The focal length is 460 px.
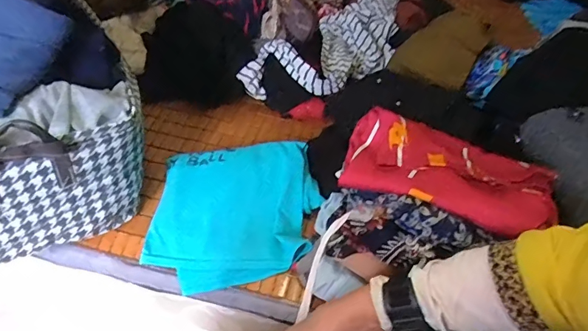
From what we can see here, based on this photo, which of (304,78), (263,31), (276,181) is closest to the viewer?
(276,181)

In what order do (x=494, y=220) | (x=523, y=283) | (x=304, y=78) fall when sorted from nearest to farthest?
(x=523, y=283) < (x=494, y=220) < (x=304, y=78)

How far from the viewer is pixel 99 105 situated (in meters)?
0.571

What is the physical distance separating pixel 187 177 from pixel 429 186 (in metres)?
0.376

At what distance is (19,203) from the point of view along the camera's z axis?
565 mm

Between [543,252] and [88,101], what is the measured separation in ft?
1.721

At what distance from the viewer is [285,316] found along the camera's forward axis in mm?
657

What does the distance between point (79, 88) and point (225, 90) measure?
38.7 cm

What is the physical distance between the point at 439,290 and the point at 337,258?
0.163m

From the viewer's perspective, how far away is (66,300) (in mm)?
1045

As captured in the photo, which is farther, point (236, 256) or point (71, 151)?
point (236, 256)

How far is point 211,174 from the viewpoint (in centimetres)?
72.8

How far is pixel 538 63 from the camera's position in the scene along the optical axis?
2.818 feet

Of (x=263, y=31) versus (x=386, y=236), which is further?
(x=263, y=31)

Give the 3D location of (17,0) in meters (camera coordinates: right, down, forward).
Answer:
(-0.327, -0.195, 0.544)

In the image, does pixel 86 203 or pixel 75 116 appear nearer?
pixel 75 116

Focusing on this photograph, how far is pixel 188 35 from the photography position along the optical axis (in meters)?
0.945

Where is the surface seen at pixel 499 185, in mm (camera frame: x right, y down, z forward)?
(254, 25, 568)

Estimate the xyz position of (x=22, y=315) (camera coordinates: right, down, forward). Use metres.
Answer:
(-0.611, 0.337, 1.035)

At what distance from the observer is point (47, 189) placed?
1.884ft

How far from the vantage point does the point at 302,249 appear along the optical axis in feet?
2.152

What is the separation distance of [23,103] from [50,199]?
12.6 centimetres

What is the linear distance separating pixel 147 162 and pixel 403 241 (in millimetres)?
467
